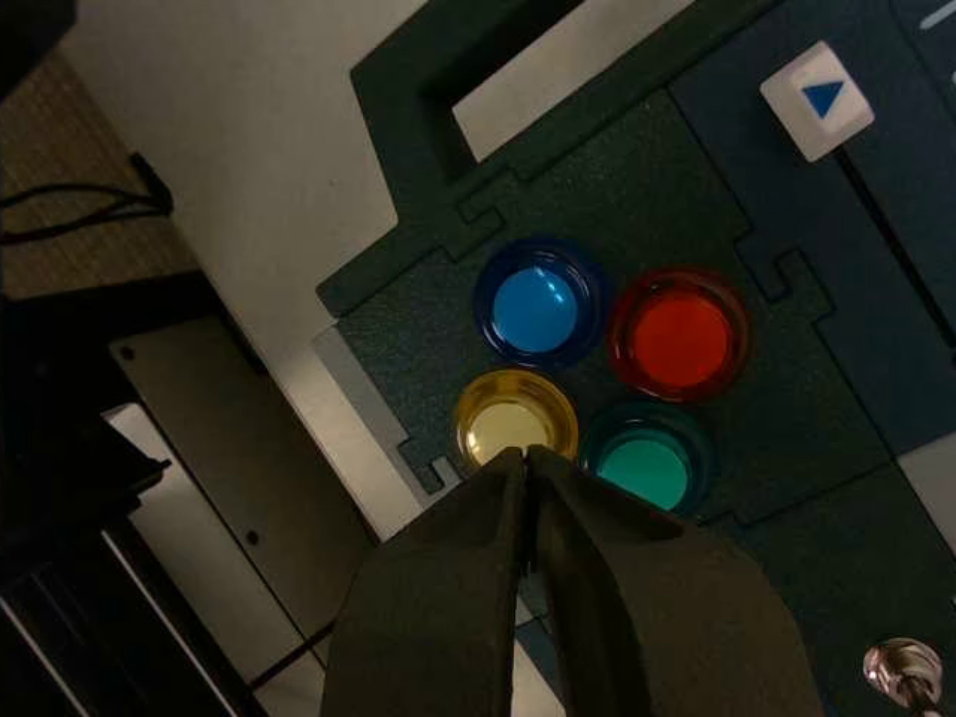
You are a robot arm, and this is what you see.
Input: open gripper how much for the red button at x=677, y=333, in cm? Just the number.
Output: 3.0
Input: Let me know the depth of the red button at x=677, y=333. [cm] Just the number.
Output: 14.1
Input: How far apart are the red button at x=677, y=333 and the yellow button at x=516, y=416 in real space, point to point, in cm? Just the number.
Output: 4.3
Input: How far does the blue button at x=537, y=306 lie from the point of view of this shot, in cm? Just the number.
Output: 14.8
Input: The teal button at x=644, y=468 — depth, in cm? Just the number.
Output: 15.0
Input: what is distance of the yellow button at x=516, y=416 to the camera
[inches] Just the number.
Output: 6.2
